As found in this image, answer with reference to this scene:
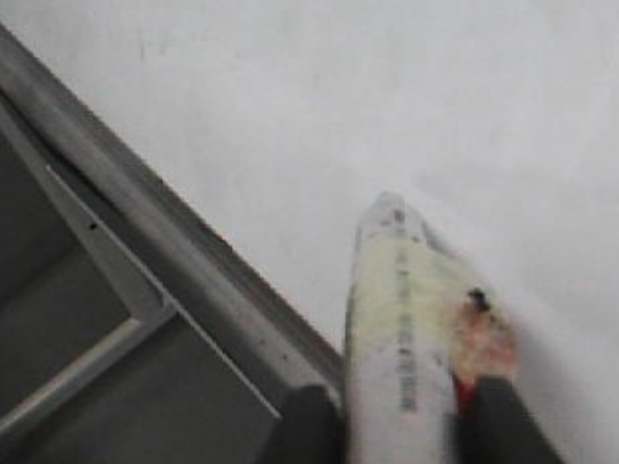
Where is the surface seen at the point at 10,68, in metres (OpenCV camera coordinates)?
(-0.107, -0.059, 0.363)

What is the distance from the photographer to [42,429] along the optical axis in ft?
4.236

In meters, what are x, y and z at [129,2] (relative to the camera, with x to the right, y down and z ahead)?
(-0.055, -0.071, 0.304)

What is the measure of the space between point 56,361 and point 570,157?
3.994ft

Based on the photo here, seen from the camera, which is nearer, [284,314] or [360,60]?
[360,60]

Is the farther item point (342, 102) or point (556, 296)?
point (342, 102)

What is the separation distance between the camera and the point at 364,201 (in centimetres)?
24.6

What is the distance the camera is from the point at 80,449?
1.266m

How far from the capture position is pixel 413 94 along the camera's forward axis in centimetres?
22.6

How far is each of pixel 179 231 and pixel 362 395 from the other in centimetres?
19.9

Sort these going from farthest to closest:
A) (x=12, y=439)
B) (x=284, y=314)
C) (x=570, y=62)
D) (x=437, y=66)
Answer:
(x=12, y=439) → (x=284, y=314) → (x=437, y=66) → (x=570, y=62)

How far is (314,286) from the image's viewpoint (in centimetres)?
26.7

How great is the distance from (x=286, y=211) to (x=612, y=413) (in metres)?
0.106

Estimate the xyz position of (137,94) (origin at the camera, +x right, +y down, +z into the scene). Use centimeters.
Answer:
(-5.4, -4.4, 31.2)

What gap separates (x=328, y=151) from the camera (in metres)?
0.251

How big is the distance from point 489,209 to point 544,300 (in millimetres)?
24

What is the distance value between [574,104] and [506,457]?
0.387 ft

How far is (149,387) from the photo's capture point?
1290mm

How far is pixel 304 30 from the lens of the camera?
0.249m

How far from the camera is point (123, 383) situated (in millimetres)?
1301

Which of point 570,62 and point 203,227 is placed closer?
point 570,62

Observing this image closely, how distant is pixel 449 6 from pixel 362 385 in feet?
0.397

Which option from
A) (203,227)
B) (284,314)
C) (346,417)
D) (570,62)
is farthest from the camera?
(203,227)
